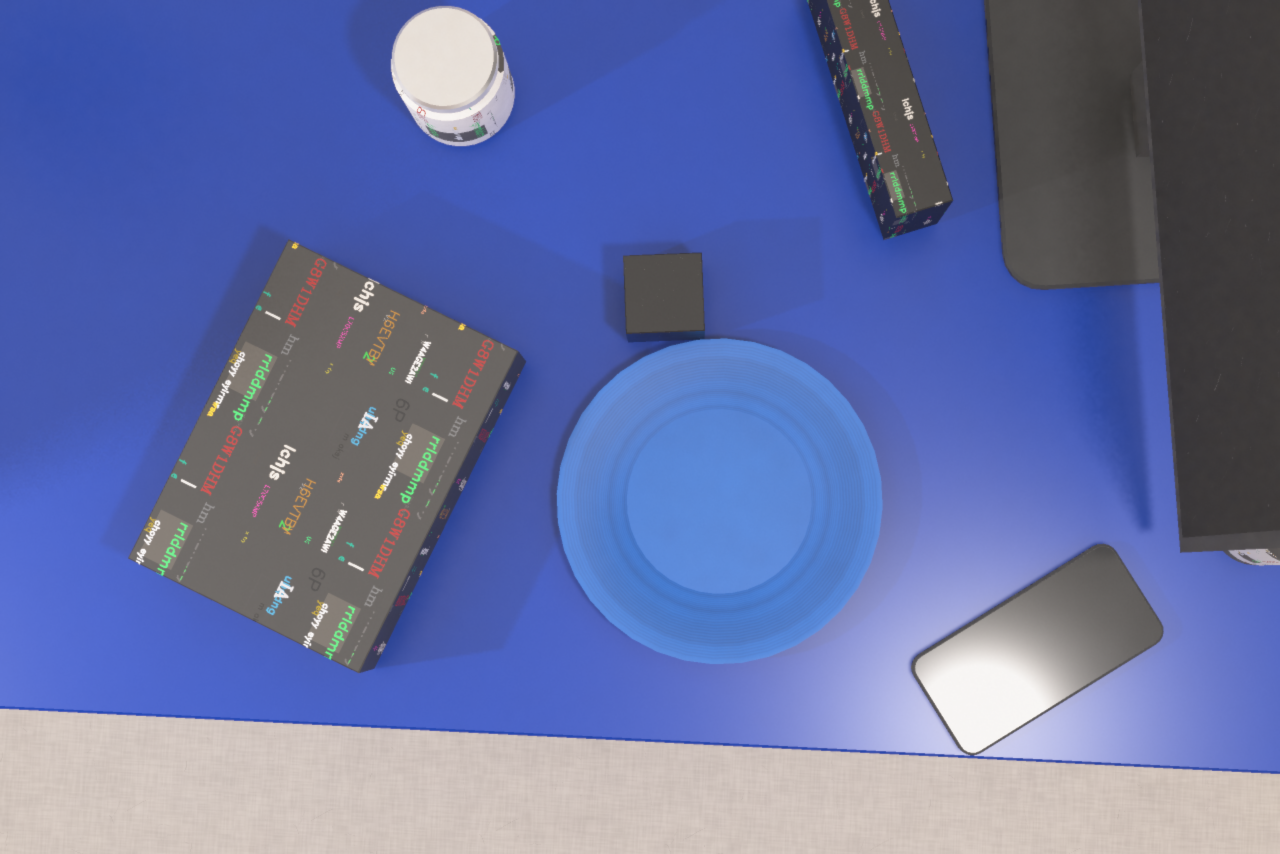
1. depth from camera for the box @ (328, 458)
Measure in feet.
It's roughly 4.4 feet from the lens.
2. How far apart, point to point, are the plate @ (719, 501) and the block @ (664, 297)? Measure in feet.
I'd say 0.5 feet.
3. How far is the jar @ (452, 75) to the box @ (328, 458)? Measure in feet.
Estimated: 0.8 feet.
